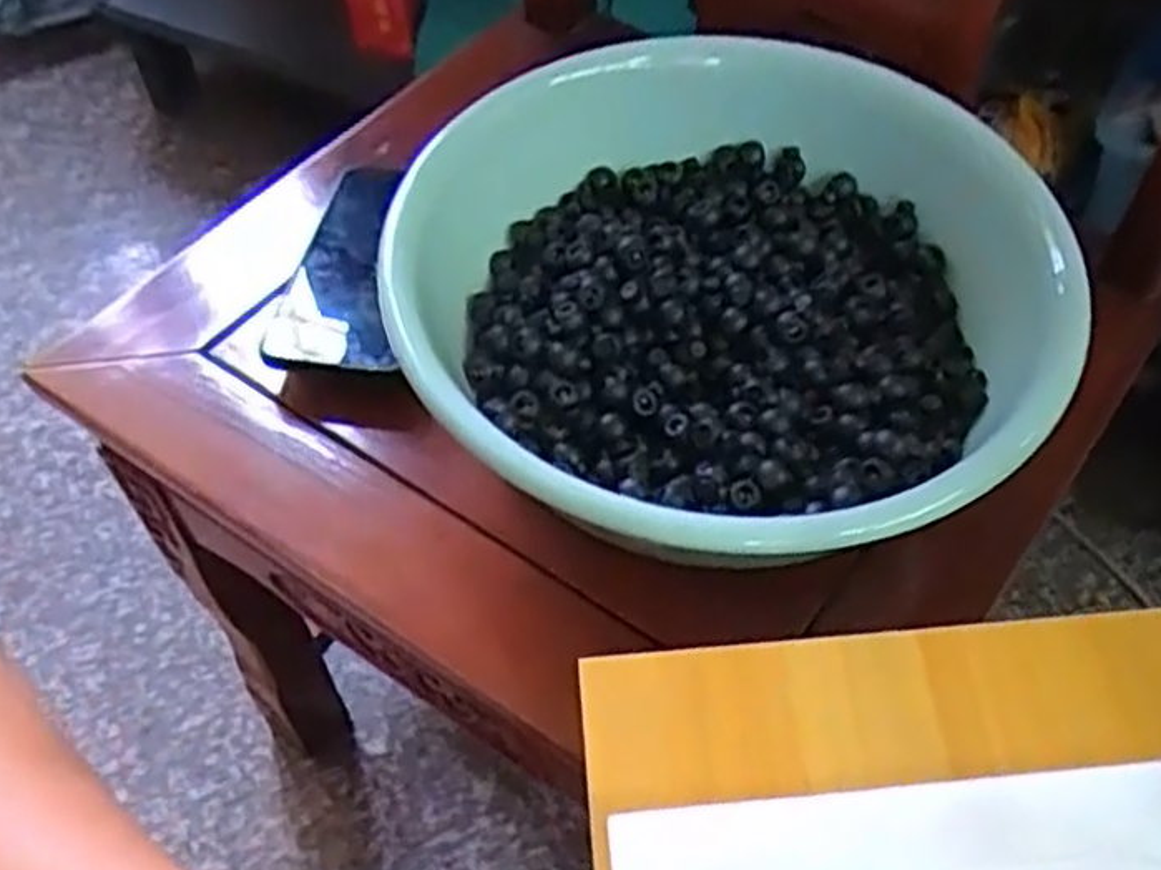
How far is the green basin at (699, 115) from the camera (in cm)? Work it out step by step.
Edges: (378, 301), (1090, 301)
Actual size: about 33.8 cm
Size in pixels = 1090 - 378 = 712 px
Focal length: about 1100 px
Depth = focal length * actual size / size in pixels = 1100 * 33.8 / 712 = 52.2 cm
